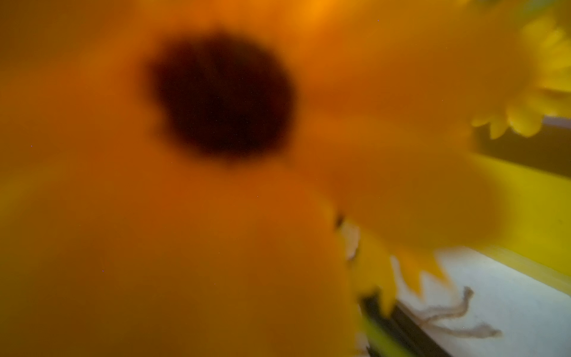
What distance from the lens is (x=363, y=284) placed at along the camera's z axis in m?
0.068

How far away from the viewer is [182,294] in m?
0.057

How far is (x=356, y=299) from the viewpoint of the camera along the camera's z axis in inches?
2.98

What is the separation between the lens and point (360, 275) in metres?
0.068

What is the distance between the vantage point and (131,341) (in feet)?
0.157

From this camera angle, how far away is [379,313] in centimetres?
7.6

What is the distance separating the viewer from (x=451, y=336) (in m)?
0.104

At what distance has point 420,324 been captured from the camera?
4.26 inches
